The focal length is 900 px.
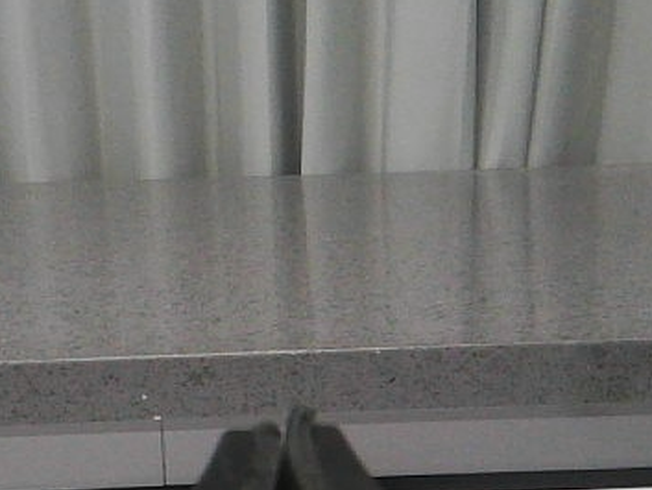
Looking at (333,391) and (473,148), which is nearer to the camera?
(333,391)

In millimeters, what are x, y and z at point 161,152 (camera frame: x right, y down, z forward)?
(-204, -114, 1118)

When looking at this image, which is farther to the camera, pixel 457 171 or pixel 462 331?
pixel 457 171

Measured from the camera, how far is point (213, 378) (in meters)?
0.517

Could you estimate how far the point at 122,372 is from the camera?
512mm

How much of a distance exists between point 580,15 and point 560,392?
2.386ft

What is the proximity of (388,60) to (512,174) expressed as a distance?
0.665ft

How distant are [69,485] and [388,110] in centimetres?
70.6

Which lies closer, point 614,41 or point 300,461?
point 300,461

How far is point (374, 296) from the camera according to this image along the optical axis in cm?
62.0

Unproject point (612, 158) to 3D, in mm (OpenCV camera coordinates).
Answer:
(370, -112, 1206)

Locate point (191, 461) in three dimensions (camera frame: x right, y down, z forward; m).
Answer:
(-0.081, 0.130, 0.538)

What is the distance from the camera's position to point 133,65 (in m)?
1.097

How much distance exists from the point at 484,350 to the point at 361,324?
0.081 metres

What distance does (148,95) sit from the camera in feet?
3.603

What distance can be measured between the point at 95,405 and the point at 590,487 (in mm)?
302

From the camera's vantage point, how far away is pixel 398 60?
1.108m

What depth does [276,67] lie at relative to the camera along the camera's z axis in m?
1.111

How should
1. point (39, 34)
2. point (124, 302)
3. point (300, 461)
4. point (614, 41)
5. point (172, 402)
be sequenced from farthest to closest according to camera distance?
point (614, 41), point (39, 34), point (124, 302), point (172, 402), point (300, 461)

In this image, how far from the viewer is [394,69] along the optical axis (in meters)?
1.112

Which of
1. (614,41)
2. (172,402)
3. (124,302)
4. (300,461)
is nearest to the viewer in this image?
(300,461)

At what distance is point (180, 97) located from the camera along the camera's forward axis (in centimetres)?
111.7

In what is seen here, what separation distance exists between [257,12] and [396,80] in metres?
0.186
